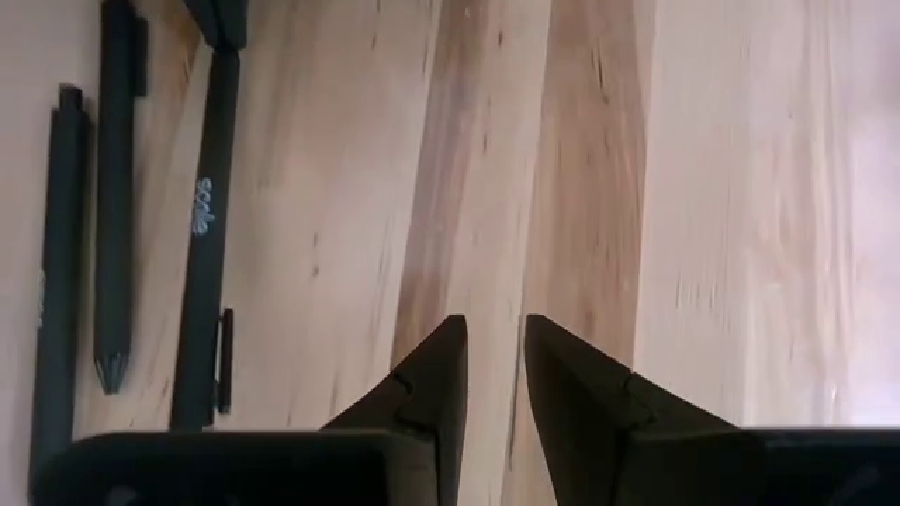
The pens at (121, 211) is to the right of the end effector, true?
no
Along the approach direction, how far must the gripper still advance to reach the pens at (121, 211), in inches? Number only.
2.1
